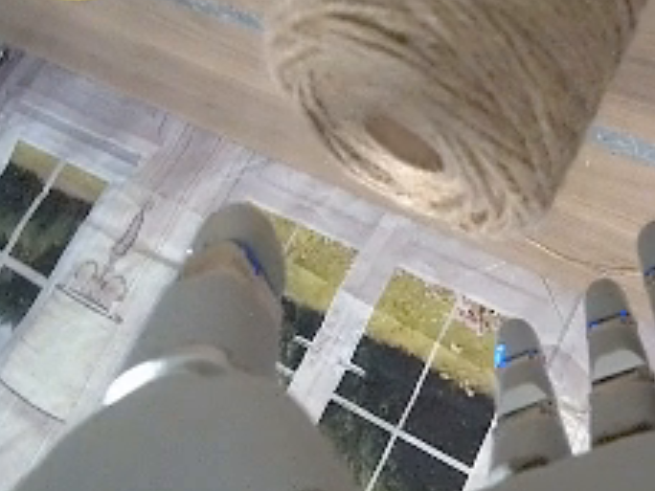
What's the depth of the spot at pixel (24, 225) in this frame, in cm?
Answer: The depth is 79.6 cm.
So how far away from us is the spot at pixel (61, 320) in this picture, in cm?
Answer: Somewhere near 72.9 cm.
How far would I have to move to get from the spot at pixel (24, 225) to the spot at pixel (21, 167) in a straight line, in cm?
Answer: Roughly 7.0 cm in a straight line.
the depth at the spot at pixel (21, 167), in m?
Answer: The depth is 0.830 m.
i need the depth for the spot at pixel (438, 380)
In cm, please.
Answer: I'd estimate 54.0 cm.
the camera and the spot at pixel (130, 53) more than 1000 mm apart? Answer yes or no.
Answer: No
